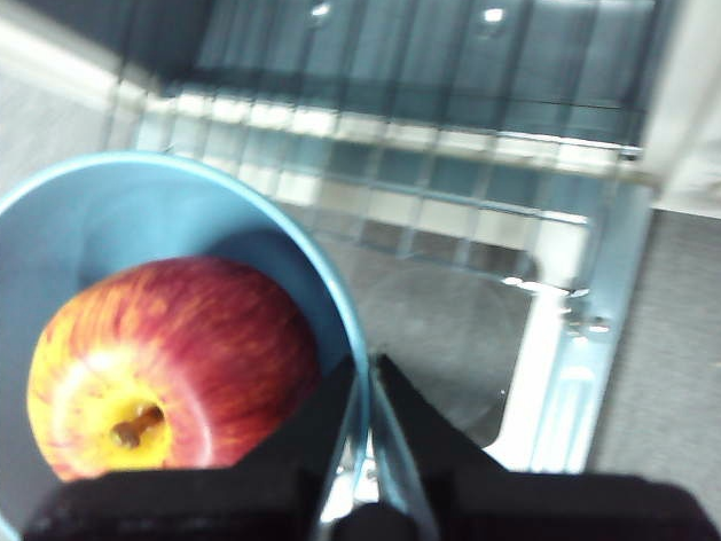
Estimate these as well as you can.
**Question:** Please report how much more distance separates the camera from the spot at pixel <53, 347> than from the spot at pixel <383, 517>. Use a full sentence.
**Answer:** The depth gap between the spot at pixel <383, 517> and the farther spot at pixel <53, 347> is 6.0 cm.

**Question:** How much distance separates the camera from the spot at pixel <471, 396>? Use a full sentence.
**Answer:** The camera sees the spot at pixel <471, 396> at a depth of 26.6 cm.

**Question:** Need the closer of the spot at pixel <23, 302> and the spot at pixel <257, 342> to the camera. Use a full sentence.
**Answer:** Looking at the spot at pixel <23, 302> and the spot at pixel <257, 342>, the camera sits closer to the spot at pixel <257, 342>.

